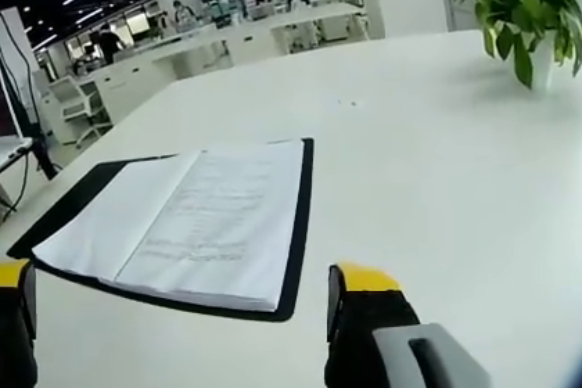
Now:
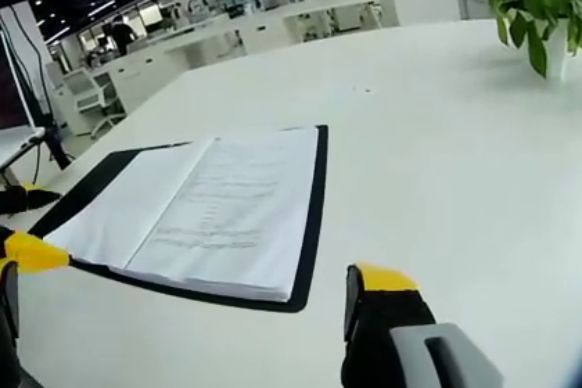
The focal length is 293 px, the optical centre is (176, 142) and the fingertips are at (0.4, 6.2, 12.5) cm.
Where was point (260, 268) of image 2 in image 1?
[248, 279]
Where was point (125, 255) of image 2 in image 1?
[114, 267]
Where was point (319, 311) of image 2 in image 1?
[305, 319]
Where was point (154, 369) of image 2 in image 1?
[145, 377]
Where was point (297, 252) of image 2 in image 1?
[283, 263]
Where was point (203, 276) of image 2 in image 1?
[191, 287]
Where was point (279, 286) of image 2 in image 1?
[266, 296]
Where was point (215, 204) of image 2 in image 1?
[202, 217]
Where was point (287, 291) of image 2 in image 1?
[274, 301]
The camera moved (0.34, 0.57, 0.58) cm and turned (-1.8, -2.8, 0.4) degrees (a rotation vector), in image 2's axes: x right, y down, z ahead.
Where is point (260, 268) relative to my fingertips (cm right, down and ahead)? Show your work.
In image 1: (248, 279)
Lens distortion: too large to triangulate
Estimated depth ≈ 23.5 cm
Right of the camera ≈ 7.5 cm
Down from the camera ≈ 11.2 cm
From the fingertips = (right, down, depth) - fingertips = (7.5, 11.2, 23.5) - (0.4, 6.2, 12.5) = (7.1, 5.0, 11.0) cm
Between the fingers? no
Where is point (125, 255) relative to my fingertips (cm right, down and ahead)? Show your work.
In image 1: (114, 267)
Lens distortion: small
With the camera's turn undone = (114, 267) rotated by (1.8, 2.8, -0.4) degrees = (130, 256)
Parallax in x = 130 - 125 = 5 px, too small to triangulate
Estimated depth ≈ 32.7 cm
Right of the camera ≈ -6.0 cm
Down from the camera ≈ 13.5 cm
From the fingertips = (right, down, depth) - fingertips = (-6.0, 13.5, 32.7) - (0.4, 6.2, 12.5) = (-6.4, 7.3, 20.2) cm
Between the fingers? no
